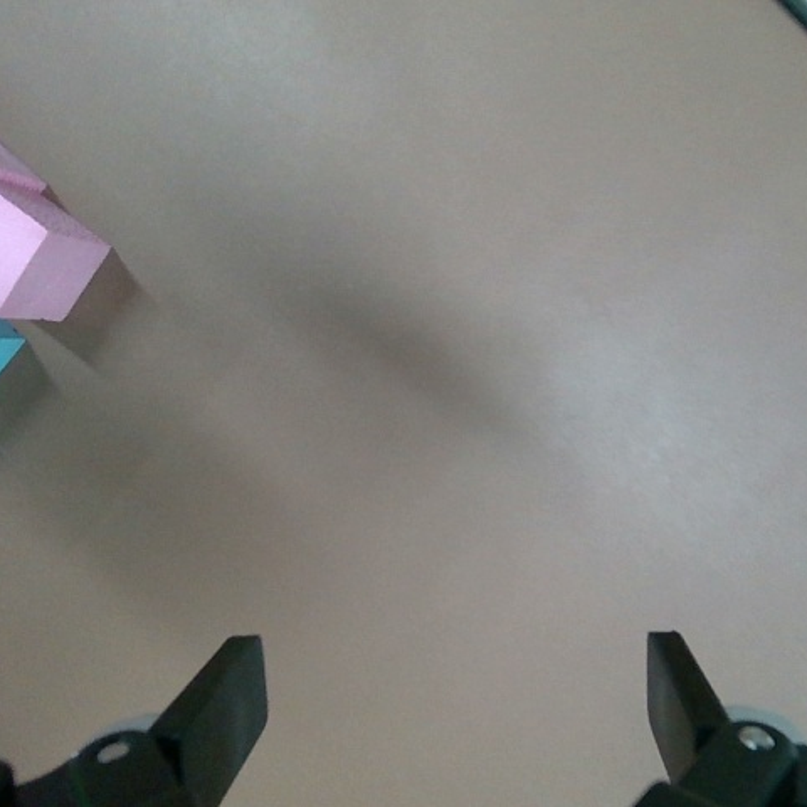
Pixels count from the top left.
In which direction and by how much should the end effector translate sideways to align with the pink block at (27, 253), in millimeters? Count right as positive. -260
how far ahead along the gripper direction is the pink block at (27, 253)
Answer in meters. 0.226
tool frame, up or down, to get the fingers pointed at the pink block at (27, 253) up
